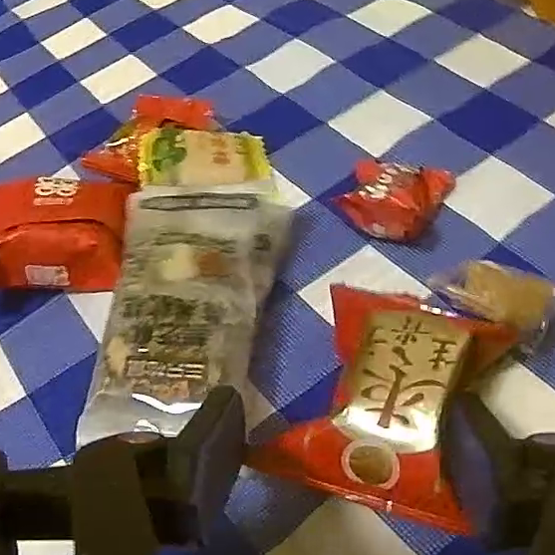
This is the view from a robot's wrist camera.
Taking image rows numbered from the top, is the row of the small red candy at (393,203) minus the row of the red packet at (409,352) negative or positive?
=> negative
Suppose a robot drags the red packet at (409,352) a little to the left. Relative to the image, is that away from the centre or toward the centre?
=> toward the centre
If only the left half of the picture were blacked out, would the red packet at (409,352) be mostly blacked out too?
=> no
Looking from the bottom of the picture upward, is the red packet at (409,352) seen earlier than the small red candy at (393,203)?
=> yes
